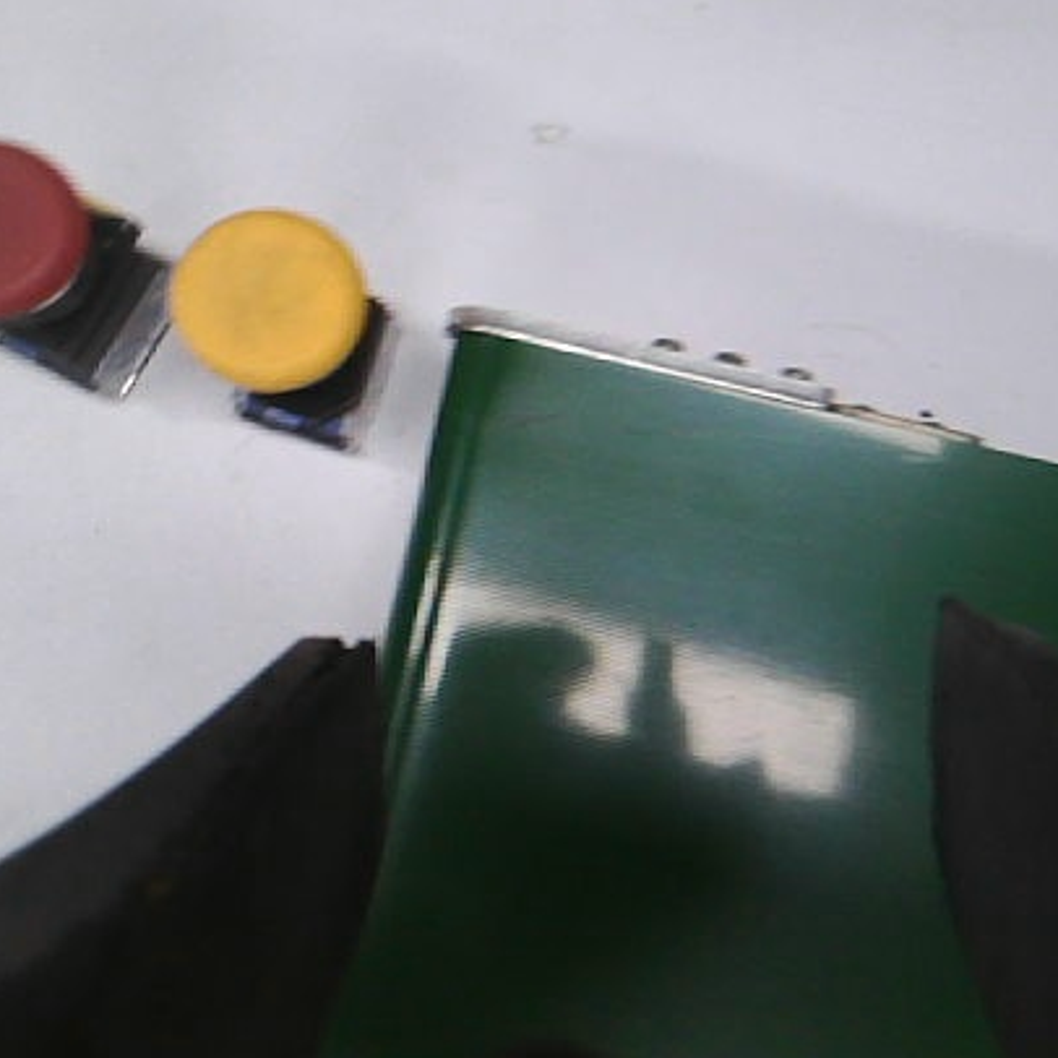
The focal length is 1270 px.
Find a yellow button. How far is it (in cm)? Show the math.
Position in the image: (267, 293)
Edge pixels: (205, 232), (337, 365)
Size in the image = sqrt((337 - 205)^2 + (365 - 232)^2) = 187 px
True size: about 3.8 cm
Depth = focal length * true size / size in the image = 1270 * 3.8 / 187 = 25.8 cm
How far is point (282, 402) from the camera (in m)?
0.29
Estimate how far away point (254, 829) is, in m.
0.09
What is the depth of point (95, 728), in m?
0.30
